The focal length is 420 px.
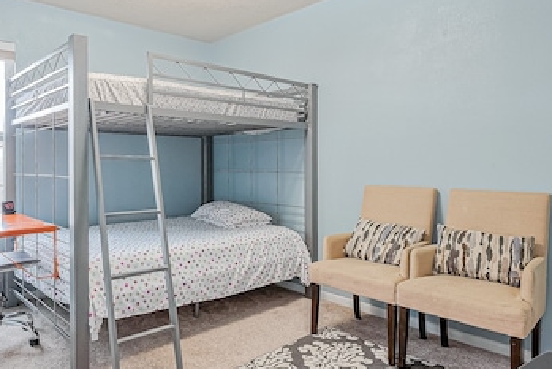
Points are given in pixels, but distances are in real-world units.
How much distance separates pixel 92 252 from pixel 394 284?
1.91 metres

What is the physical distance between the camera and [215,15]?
13.2 feet

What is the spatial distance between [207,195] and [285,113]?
1694mm

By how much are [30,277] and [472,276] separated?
2.98 m

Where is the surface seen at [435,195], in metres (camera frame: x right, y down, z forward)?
(1.12, 0.06, 3.26)

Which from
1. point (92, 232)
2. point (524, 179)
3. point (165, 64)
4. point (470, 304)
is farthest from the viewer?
point (165, 64)

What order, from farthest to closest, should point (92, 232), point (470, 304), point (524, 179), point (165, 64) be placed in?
point (165, 64)
point (92, 232)
point (524, 179)
point (470, 304)

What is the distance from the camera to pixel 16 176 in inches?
134

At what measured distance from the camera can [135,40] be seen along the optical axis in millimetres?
4226

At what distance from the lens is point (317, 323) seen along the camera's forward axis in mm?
3166

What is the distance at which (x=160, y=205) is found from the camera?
2.51 m

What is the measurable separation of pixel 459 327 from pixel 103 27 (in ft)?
13.1

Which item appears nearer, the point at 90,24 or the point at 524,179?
the point at 524,179

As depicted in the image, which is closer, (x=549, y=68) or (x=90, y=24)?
(x=549, y=68)

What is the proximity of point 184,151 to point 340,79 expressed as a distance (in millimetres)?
2008

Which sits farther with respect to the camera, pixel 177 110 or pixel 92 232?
pixel 92 232

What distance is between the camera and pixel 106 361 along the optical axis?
8.42 ft

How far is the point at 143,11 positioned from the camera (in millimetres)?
3824

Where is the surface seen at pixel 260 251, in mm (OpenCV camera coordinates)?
(-157, 524, 3502)

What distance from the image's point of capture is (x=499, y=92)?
117 inches

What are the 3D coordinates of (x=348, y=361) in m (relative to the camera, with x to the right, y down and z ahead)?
(0.41, 1.06, 2.76)

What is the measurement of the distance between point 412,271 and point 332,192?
123 cm

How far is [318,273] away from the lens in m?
3.05
